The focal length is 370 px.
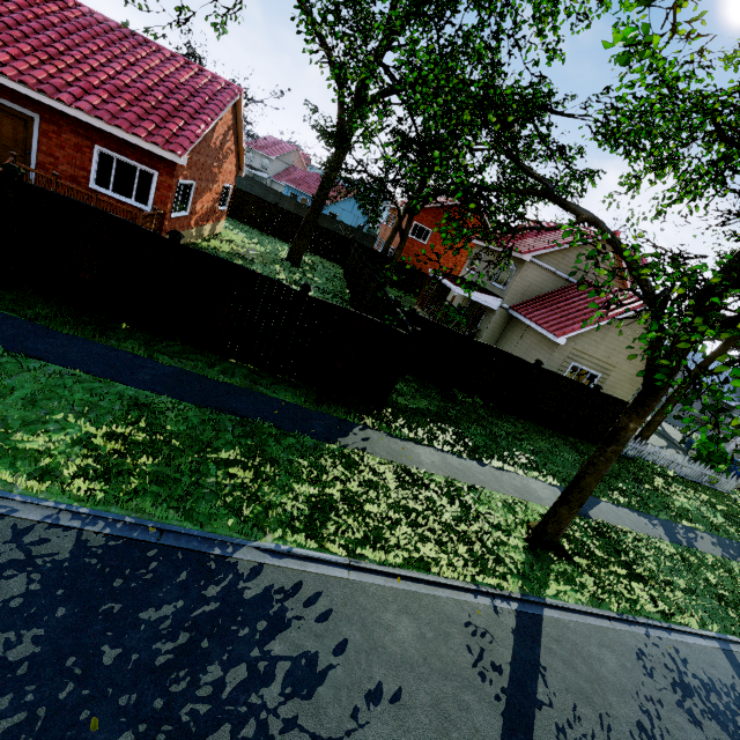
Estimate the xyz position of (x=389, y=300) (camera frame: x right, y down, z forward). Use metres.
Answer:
(0.70, -2.56, 13.52)

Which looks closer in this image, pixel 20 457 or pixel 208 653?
pixel 208 653

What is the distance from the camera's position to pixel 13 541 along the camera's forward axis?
4.27 meters

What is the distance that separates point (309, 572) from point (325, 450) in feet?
9.13

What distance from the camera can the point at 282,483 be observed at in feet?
22.1

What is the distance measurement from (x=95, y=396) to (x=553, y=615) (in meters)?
9.24

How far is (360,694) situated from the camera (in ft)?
14.4

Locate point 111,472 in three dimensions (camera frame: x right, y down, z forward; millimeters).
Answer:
(-3836, 1519, 5492)

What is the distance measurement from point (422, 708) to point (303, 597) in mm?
1947

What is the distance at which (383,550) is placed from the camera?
6.32m

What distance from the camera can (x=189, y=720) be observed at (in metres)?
3.57

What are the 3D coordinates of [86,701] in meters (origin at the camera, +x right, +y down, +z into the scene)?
(-2.61, 3.04, 3.40)

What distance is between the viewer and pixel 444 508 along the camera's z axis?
25.8ft

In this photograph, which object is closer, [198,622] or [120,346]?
[198,622]

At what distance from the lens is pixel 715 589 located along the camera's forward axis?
32.5ft

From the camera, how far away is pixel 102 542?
4664mm

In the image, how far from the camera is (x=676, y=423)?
34.3m

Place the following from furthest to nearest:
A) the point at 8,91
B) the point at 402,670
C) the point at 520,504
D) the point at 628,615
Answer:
1. the point at 8,91
2. the point at 520,504
3. the point at 628,615
4. the point at 402,670

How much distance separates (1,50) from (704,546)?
27.3m

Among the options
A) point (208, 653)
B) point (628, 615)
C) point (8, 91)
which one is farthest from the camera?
point (8, 91)

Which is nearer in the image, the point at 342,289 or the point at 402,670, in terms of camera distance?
the point at 402,670

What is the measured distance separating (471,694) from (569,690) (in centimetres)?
186

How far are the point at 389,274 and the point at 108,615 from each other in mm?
6477
